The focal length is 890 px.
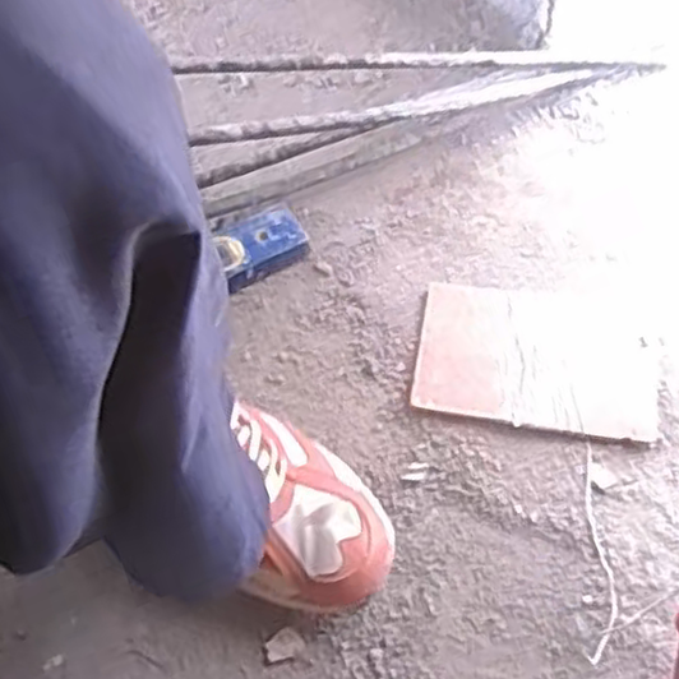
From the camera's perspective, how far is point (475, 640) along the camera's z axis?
59.2 cm

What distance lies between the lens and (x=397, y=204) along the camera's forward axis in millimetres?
791

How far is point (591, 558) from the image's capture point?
616mm

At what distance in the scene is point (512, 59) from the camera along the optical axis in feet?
2.59

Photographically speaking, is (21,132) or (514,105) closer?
(21,132)

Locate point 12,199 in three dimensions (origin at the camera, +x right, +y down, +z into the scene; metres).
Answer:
(-0.061, -0.026, 0.164)

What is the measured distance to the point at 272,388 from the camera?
0.69 m

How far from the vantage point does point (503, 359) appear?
688 millimetres

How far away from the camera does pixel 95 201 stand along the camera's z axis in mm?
179

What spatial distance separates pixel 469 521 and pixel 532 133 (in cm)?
38.7

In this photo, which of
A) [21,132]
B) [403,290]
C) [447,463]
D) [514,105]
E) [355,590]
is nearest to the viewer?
[21,132]

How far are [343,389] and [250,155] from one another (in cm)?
20.9

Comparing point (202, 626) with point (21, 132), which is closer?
point (21, 132)

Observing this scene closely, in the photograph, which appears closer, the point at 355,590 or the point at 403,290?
the point at 355,590

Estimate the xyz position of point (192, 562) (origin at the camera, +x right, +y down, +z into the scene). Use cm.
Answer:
(-6.8, 10.3, 41.0)

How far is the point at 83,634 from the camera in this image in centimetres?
59.4

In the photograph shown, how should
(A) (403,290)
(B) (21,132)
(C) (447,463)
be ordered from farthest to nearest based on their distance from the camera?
(A) (403,290) → (C) (447,463) → (B) (21,132)

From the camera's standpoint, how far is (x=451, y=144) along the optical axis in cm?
82.9

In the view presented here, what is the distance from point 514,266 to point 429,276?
0.238ft

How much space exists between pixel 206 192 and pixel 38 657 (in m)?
0.37

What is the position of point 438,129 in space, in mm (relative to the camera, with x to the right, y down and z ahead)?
(88, -186, 797)

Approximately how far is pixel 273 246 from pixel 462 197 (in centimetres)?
18.1

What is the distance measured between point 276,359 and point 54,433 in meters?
0.49
